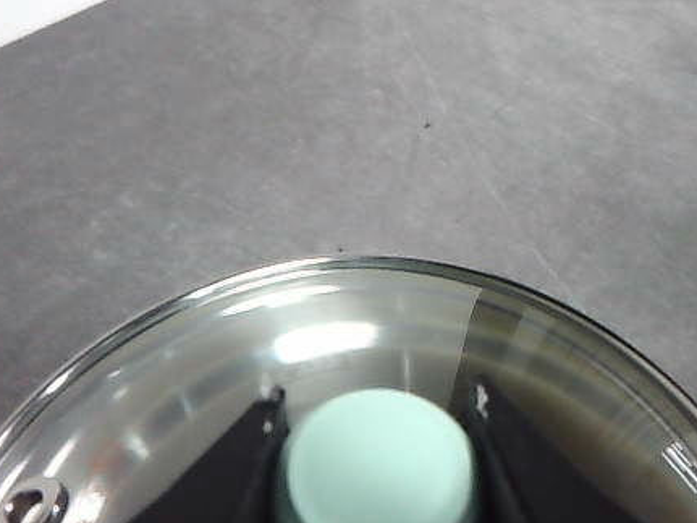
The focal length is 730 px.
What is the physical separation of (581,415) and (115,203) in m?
0.31

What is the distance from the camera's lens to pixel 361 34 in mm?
543

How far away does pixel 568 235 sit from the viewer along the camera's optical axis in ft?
1.33

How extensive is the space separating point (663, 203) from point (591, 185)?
0.04 meters

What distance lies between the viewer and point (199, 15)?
557mm

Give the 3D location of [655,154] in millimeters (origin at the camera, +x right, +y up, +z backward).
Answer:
(193, 67, -454)

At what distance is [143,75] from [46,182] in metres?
0.12

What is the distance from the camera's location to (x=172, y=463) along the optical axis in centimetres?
16.6

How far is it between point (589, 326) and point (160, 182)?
307 millimetres

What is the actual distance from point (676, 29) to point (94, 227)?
1.478 ft

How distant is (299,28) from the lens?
1.800ft

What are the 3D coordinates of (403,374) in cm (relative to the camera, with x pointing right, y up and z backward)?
(1.4, -2.8, -18.4)

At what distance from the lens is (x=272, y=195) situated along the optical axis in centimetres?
42.4

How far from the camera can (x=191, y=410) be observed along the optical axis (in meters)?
0.17

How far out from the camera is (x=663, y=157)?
451 mm

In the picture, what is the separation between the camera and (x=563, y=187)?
43.3 centimetres

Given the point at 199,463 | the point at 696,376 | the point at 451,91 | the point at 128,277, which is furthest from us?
the point at 451,91

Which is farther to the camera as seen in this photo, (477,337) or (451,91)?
(451,91)

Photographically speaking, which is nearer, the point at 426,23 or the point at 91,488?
the point at 91,488

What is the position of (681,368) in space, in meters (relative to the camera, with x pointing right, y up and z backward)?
(0.158, -0.051, -0.346)

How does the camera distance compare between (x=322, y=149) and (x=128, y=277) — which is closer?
(x=128, y=277)

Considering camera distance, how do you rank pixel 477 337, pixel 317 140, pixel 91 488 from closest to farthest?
pixel 91 488 < pixel 477 337 < pixel 317 140

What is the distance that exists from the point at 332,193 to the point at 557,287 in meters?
0.14
